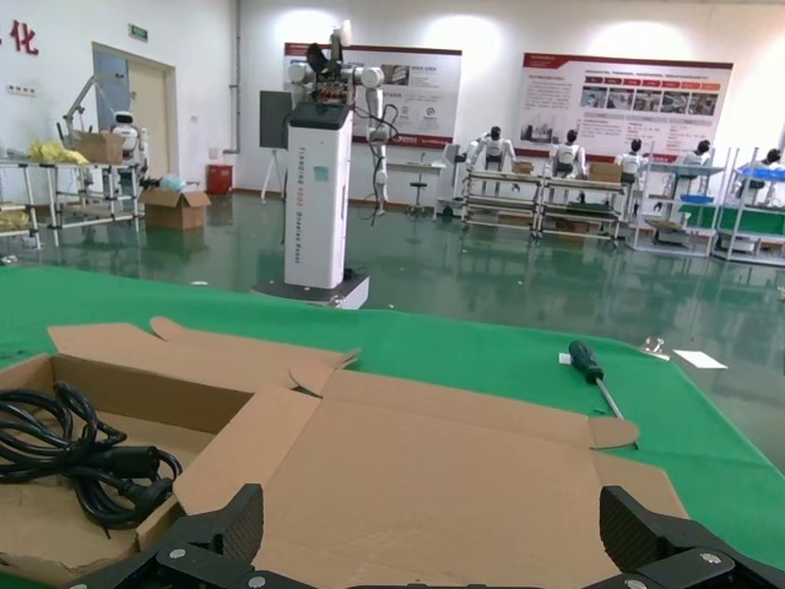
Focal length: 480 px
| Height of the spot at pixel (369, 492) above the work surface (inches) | 2.1 |
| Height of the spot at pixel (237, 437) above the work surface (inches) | 2.7 |
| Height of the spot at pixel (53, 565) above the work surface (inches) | 1.8 |
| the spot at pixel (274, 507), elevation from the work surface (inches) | 2.0 |
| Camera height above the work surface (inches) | 10.8 |
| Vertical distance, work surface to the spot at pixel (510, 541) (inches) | 2.0 |
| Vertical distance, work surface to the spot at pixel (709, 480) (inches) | 0.0 |
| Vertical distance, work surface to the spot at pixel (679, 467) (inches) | 0.0 |
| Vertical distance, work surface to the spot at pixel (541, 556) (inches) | 1.9 |
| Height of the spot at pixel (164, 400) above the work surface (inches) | 1.0 |
